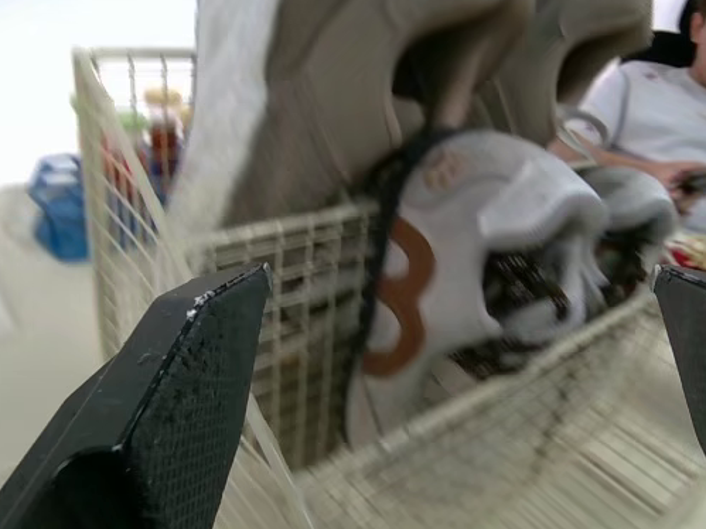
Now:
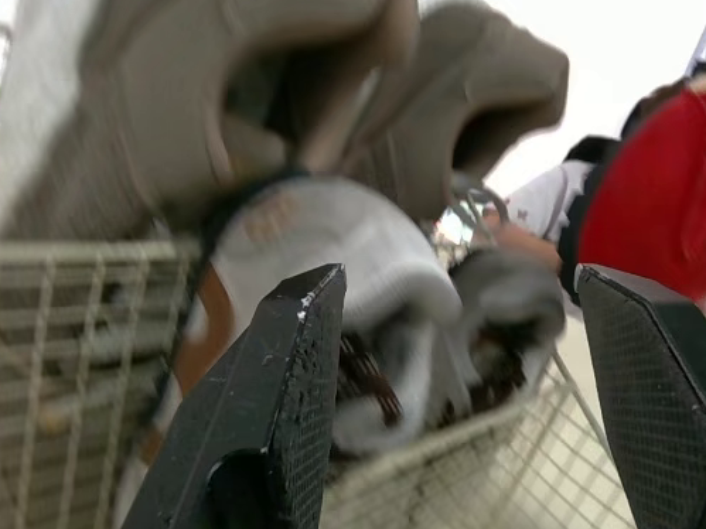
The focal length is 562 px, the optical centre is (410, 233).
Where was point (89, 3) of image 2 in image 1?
[267, 22]
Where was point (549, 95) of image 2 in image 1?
[639, 19]
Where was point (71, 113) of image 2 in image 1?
[268, 114]
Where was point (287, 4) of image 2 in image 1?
out of view
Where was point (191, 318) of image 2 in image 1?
[386, 260]
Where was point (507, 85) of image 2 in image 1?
[598, 17]
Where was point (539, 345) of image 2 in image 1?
[653, 245]
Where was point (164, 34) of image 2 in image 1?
[339, 38]
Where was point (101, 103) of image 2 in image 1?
[294, 103]
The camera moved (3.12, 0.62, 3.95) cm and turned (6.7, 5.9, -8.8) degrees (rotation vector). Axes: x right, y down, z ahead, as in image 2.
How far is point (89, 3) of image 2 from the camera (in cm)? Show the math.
In image 1: (267, 22)
Lens distortion: small
With the camera's turn undone = (267, 22) rotated by (-6.7, -5.9, 8.8) degrees = (240, 66)
Shift in x = 240 - 89 = 151 px
Pixels from centre = 240 - 410 = -170 px
Depth = (focal length * move right - pixels from centre * move ahead) / shift = (562 * 3.12 - (-170) * 3.95) / 151 = (1753.44 - (-671.5)) / 151 = 2424.94 / 151 = 16.1 cm
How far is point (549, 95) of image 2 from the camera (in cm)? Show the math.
In image 1: (639, 19)
Lens distortion: small
With the camera's turn undone = (639, 19) rotated by (-6.7, -5.9, 8.8) degrees = (591, 128)
Shift in x = 591 - 549 = 42 px
Pixels from centre = 591 - 410 = 181 px
Depth = (focal length * move right - pixels from centre * move ahead) / shift = (562 * 3.12 - 181 * 3.95) / 42 = (1753.44 - 714.95) / 42 = 1038.49 / 42 = 24.7 cm
